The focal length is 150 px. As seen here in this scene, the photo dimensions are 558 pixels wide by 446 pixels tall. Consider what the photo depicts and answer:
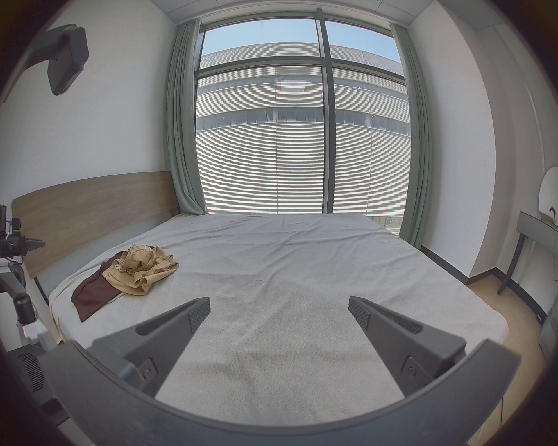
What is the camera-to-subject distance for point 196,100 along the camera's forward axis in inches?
47.18

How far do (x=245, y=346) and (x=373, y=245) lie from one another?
0.78 meters

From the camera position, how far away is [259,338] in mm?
308

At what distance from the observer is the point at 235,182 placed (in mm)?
1477

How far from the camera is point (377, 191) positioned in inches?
53.57

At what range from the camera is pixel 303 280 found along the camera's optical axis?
51.9cm

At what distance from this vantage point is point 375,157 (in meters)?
1.27

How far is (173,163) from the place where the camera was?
1.24 metres

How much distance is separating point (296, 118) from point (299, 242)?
49.08 inches

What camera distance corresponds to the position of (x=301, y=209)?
1.58 meters

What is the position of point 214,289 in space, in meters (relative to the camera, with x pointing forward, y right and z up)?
(0.473, -0.223, -0.229)

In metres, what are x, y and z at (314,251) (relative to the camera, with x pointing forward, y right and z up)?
(0.725, 0.175, -0.138)

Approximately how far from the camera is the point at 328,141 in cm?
127.0

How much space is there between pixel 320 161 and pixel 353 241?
0.96 meters

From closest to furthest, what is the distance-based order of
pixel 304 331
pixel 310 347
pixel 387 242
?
pixel 310 347, pixel 304 331, pixel 387 242

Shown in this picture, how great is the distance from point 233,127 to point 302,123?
2.286 feet

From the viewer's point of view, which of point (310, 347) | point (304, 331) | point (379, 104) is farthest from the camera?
point (379, 104)

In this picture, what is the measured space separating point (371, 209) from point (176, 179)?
200.5 centimetres

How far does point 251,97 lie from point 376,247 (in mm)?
1688

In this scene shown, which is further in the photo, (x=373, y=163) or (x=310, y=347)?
(x=373, y=163)

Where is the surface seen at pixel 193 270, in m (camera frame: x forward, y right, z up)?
(0.568, -0.361, -0.198)

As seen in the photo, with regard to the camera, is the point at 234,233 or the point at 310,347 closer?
the point at 310,347
